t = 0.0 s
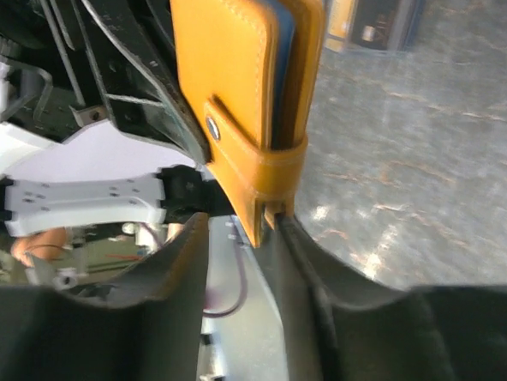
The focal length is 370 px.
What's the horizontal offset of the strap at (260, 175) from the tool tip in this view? Right 0.006 m.
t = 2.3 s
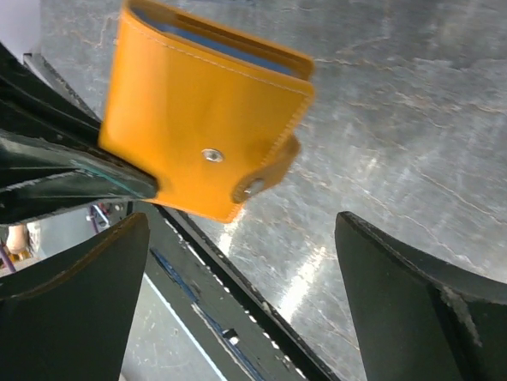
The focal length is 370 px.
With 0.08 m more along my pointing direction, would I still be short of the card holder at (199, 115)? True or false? False.
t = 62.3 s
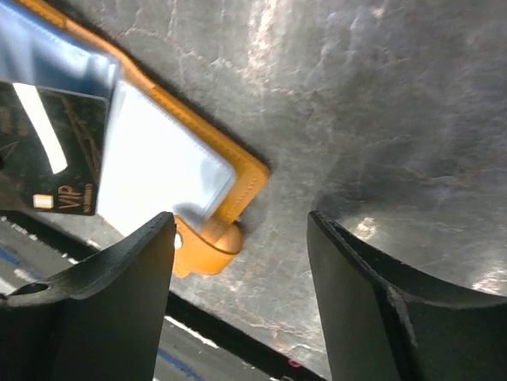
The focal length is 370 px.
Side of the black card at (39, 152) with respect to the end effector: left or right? Left.
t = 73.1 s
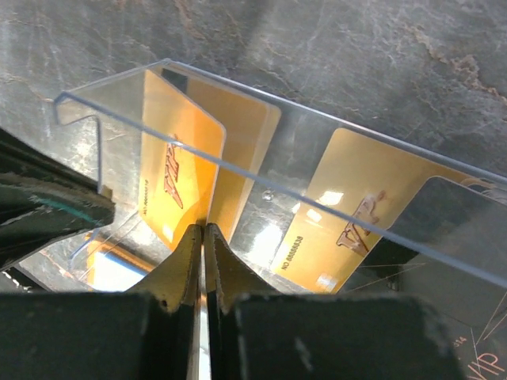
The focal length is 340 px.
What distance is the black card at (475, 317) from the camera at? Approximately 0.148 m.
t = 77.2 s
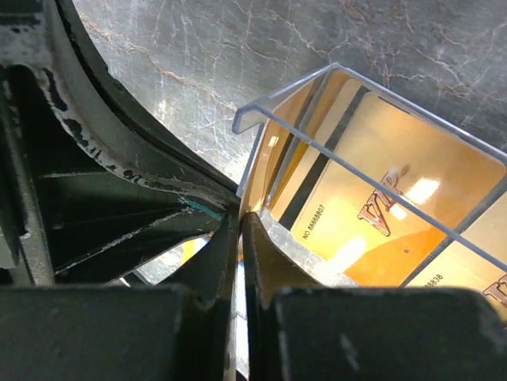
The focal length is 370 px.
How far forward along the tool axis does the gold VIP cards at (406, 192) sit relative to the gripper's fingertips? Approximately 0.007 m.
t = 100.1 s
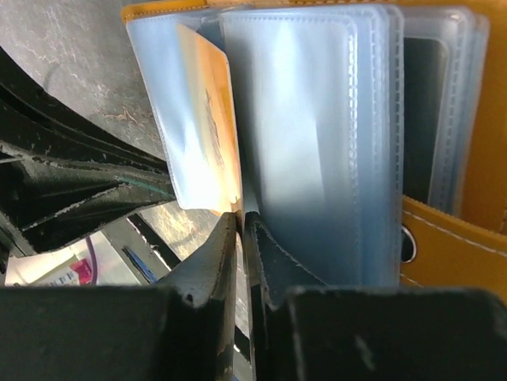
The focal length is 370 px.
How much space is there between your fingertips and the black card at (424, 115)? Approximately 0.087 m.
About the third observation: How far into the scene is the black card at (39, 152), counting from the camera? Approximately 0.173 m.
